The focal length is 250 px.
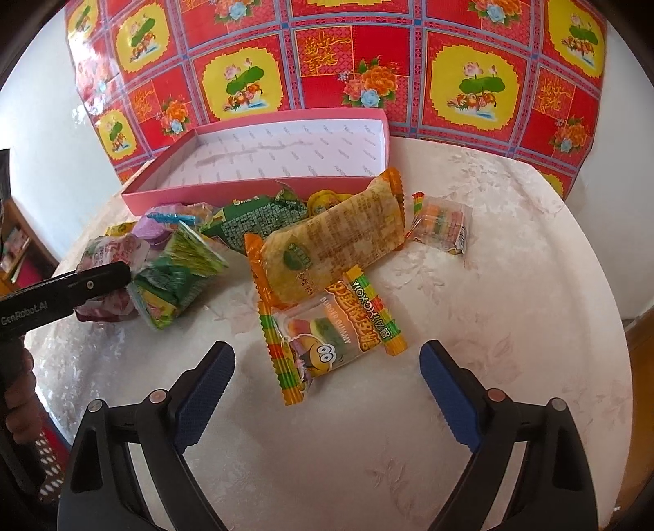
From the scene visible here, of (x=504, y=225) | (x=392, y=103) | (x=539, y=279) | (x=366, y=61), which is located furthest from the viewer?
(x=392, y=103)

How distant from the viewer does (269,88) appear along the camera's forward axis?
248 millimetres

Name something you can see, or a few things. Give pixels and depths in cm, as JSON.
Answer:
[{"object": "round table", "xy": [525, 326], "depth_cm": 11.3}, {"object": "empty pink box", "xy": [245, 192], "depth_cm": 17.8}, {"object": "long orange packet", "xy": [339, 241], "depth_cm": 12.5}, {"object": "burger gummy packet", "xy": [323, 339], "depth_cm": 10.3}, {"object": "rainbow candy packet", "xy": [440, 223], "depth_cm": 14.6}]

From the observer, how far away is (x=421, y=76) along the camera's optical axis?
0.206m

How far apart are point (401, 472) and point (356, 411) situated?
38mm

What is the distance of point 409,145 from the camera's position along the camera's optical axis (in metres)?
0.255

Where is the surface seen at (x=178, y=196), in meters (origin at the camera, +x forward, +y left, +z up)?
(0.190, 0.135, 0.070)

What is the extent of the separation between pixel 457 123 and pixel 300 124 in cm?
20.1

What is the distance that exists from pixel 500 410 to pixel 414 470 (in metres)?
0.054

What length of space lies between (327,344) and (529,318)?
0.124m

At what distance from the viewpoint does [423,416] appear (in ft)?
0.317

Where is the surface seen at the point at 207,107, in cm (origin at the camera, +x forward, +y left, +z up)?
(26.9, 17.1, 23.6)

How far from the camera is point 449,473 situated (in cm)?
7.7

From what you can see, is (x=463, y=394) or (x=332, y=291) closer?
(x=463, y=394)

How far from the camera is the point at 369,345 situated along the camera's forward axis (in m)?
0.100

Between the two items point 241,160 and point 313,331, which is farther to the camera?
point 241,160

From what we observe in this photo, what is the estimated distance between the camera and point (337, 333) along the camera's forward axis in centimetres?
10.4

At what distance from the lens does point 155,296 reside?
0.122 meters
